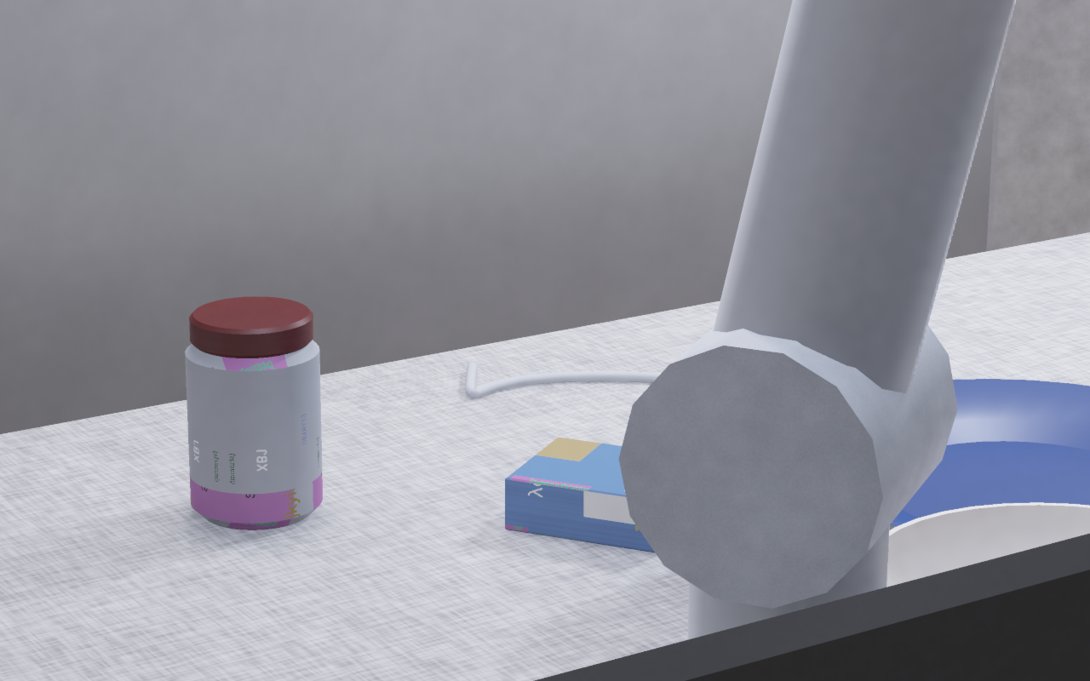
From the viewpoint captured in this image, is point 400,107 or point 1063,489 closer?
point 1063,489

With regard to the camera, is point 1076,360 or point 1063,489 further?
point 1076,360

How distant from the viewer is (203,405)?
4.356 feet

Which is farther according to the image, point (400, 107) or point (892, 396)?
point (400, 107)

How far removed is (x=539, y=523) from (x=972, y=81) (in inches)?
18.52

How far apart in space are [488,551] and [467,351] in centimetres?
33.1

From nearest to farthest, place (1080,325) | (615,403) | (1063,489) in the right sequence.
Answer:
(1063,489) → (615,403) → (1080,325)

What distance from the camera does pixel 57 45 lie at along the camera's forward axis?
1.646 meters

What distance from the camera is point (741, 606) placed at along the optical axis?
997 millimetres

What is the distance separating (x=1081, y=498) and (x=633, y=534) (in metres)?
0.241

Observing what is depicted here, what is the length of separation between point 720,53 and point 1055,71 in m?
2.770

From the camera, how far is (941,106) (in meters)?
0.928

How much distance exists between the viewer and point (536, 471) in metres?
1.347

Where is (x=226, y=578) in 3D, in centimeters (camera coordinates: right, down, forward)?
(-15.2, 11.4, 128.4)

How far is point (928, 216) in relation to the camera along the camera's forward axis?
94.5 cm

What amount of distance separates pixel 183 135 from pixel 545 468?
1.537 ft

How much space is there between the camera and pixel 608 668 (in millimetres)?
664

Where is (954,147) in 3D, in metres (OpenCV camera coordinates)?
(0.143, -0.068, 0.939)

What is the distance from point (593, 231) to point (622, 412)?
0.400 meters

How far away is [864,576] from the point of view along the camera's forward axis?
3.271 feet

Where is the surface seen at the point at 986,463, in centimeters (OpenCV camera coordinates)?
(23.6, 6.6, 143.2)

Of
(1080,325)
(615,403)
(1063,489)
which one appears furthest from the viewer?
(1080,325)

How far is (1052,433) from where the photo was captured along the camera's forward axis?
1470mm
